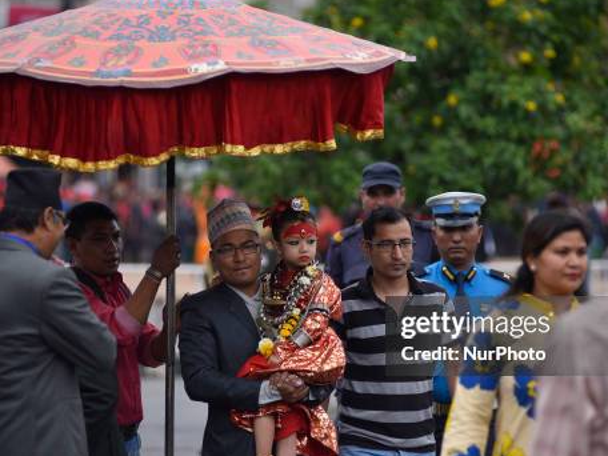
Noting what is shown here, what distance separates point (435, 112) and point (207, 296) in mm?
17038

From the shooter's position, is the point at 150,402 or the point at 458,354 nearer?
the point at 458,354

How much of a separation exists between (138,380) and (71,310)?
10.9ft

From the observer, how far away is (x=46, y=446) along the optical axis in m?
12.7

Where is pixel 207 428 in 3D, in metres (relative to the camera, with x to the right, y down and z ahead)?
(-0.43, 0.90, 14.83)

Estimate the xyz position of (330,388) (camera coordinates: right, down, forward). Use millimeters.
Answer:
(117, 721, 14864)

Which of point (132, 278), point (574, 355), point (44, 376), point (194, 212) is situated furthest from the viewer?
point (194, 212)

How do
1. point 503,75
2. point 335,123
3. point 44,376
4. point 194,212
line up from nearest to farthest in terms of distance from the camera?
point 44,376
point 335,123
point 503,75
point 194,212

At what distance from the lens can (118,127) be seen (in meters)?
13.8

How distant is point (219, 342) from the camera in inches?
582

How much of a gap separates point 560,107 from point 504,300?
19162 mm

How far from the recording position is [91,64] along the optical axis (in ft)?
45.1

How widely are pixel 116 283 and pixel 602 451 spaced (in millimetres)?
7203

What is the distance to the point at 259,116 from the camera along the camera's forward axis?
14003mm

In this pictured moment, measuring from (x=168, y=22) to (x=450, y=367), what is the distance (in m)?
2.80

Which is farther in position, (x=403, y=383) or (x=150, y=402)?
(x=150, y=402)

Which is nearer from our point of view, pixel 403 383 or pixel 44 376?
pixel 44 376

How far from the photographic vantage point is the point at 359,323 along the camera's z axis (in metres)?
15.8

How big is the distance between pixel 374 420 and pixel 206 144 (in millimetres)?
2240

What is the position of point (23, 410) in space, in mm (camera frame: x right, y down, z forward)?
(-1072, 695, 12656)

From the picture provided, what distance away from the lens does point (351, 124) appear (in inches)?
588

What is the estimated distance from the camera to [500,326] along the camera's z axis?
1247 centimetres

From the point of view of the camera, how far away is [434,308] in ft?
52.9
